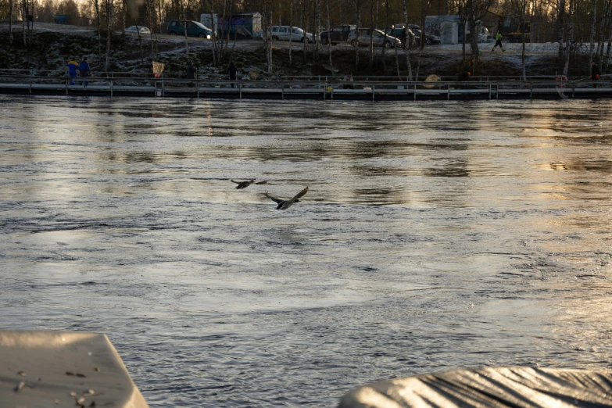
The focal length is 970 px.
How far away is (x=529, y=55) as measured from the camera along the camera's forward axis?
67125 millimetres

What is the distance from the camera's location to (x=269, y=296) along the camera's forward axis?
21.0 feet

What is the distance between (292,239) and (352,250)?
0.78 m

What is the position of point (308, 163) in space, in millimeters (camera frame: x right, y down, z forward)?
(39, -676, 16219)

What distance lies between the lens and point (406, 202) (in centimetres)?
1140

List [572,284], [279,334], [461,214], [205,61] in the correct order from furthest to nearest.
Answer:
[205,61]
[461,214]
[572,284]
[279,334]

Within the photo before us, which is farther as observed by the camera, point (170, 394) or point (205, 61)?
point (205, 61)

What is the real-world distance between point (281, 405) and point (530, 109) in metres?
33.9

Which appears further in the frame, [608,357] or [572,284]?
[572,284]

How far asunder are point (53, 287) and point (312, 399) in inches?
119

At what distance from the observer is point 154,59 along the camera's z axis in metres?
68.0

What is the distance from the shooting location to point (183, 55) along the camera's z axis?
68875mm

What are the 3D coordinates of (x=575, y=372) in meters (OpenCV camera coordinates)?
(0.64, 0.40, 2.29)

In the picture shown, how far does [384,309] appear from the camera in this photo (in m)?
6.02

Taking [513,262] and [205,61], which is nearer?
[513,262]

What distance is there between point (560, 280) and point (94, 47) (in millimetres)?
69116

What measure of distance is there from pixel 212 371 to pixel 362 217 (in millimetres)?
5740

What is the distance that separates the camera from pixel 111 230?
30.3ft

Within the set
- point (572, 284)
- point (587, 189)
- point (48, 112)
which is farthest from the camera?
point (48, 112)

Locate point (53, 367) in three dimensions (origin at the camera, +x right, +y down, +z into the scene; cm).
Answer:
(-54, 35, 206)

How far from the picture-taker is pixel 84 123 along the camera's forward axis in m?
25.8

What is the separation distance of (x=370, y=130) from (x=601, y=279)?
17.8 m

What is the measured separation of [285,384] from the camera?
446cm
